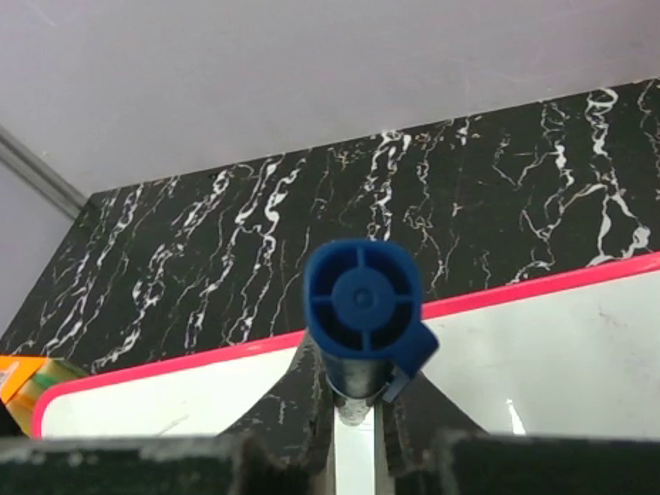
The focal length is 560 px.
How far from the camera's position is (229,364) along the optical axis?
26.0 cm

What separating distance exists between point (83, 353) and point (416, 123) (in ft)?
1.477

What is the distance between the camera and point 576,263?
0.417 meters

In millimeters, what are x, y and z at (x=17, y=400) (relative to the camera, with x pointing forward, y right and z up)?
(514, -283, -139)

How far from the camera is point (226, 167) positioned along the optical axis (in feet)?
2.441

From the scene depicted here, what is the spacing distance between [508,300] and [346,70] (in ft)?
1.394

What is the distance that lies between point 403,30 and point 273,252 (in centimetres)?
25.3

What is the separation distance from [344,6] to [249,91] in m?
0.162

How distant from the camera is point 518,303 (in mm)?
210

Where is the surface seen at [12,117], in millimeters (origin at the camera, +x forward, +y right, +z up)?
(772, -423, 173)

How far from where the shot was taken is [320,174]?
638 millimetres

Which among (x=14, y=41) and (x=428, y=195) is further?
(x=14, y=41)

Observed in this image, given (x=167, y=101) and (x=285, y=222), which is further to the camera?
(x=167, y=101)

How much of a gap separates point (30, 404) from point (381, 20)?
0.481 m

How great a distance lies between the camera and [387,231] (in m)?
0.533

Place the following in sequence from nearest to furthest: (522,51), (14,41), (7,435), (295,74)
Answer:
(7,435)
(522,51)
(295,74)
(14,41)

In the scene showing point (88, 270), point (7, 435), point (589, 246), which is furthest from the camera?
point (88, 270)

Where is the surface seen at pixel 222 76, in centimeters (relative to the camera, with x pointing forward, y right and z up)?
(62.7, -11.7, 18.8)

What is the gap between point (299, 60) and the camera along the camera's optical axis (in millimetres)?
586

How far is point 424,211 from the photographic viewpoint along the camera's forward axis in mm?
527

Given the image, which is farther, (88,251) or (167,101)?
(88,251)

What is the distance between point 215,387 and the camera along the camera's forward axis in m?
0.257

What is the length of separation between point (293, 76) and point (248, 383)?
0.425 metres
